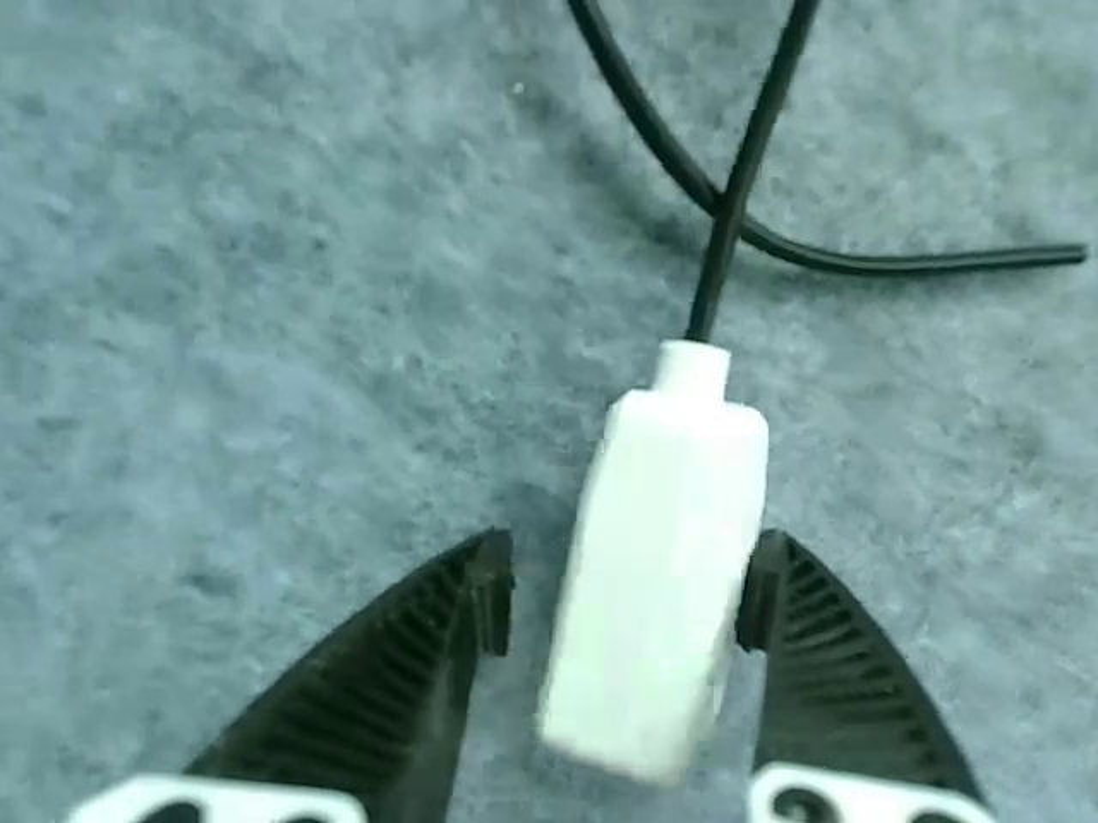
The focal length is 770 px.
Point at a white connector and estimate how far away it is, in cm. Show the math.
Location: (669, 522)
Opposite edges: (573, 540), (744, 578)
Apparent span = sqrt((744 - 573)^2 + (578 - 540)^2) = 175 px
Physical span ≈ 2.4 cm
Depth = focal length * physical span / apparent span = 770 * 2.4 / 175 = 10.6 cm
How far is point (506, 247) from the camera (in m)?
0.112
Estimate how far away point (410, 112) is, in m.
0.106
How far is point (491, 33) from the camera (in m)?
0.106
